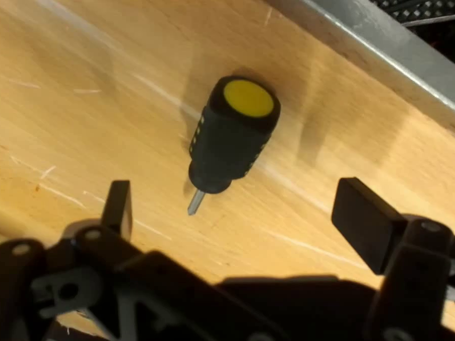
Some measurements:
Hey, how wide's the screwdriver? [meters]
0.029 metres
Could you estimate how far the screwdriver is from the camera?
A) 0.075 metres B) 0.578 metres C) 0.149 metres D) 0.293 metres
C)
